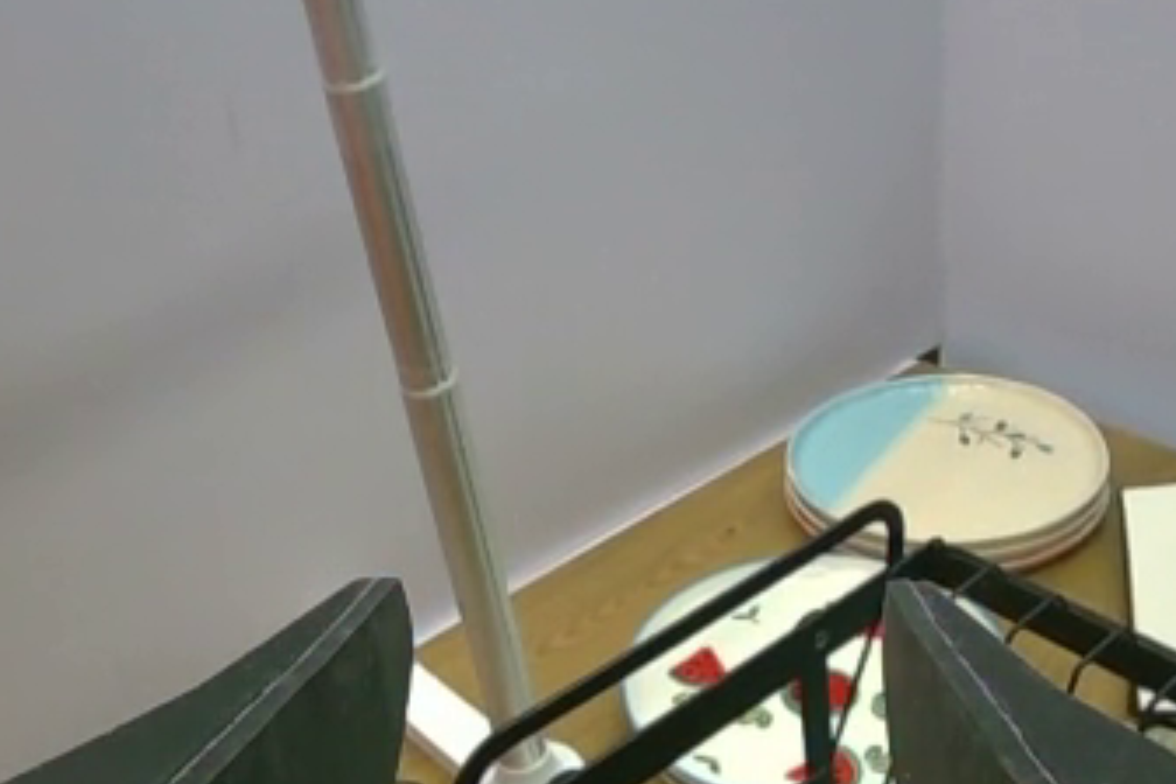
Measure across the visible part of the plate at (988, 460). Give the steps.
Physical size ≈ 21.0 cm
Edges: (794, 434), (1109, 483)
Size in the image = √((1109 - 794)² + (483 - 434)²) = 319 px
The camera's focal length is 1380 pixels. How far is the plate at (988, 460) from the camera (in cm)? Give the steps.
Depth = focal length · physical size / size in the image = 1380 · 21.0 / 319 = 90.8 cm
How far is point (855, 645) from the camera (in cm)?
75.5
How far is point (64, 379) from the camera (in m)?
0.647
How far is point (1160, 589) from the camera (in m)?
0.784
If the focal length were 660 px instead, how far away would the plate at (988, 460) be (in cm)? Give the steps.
Depth = focal length · physical size / size in the image = 660 · 21.0 / 319 = 43.4 cm
